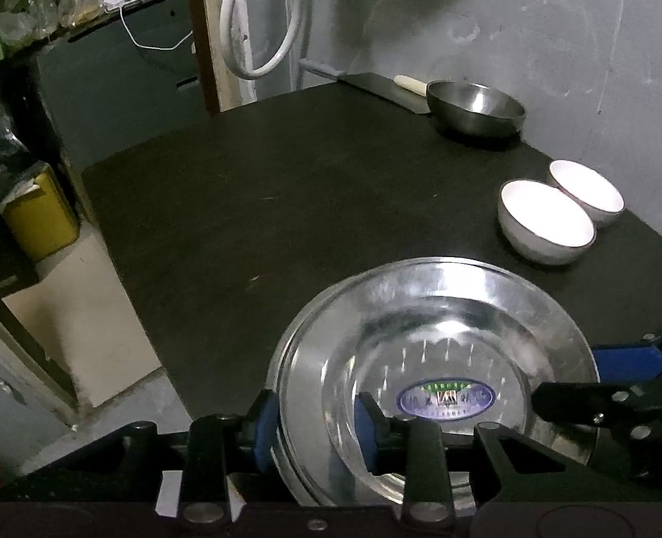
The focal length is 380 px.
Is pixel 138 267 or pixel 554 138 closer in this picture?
pixel 138 267

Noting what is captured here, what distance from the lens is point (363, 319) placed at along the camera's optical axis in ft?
0.63

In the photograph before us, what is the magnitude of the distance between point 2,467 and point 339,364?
1163mm

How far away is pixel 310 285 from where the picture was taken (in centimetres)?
25.7

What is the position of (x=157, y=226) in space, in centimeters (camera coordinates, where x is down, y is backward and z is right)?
(-4.0, -30.6, -14.8)

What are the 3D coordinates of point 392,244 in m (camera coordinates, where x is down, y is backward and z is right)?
(-0.019, -0.288, 0.046)

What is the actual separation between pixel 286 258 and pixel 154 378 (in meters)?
0.92

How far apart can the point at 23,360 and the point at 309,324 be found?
0.89m

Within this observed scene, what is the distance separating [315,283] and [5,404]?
93.4cm

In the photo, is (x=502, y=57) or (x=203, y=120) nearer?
(x=502, y=57)

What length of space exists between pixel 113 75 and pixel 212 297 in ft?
2.98

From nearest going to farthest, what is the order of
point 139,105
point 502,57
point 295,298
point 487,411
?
point 487,411 < point 295,298 < point 502,57 < point 139,105

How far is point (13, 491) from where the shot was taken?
4.4cm

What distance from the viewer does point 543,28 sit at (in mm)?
332

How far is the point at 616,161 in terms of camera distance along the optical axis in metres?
0.34

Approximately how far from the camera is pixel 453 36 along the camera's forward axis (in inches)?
17.17

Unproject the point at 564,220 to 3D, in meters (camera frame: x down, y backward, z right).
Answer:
(-0.045, -0.274, 0.192)

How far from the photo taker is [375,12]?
1.663ft

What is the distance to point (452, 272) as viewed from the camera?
0.21 metres

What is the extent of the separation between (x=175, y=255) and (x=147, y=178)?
5.50 inches

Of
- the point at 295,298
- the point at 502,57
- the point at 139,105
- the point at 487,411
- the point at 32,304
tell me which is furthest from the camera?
the point at 32,304

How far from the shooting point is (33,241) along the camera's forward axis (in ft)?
4.03

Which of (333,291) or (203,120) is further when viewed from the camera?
(203,120)
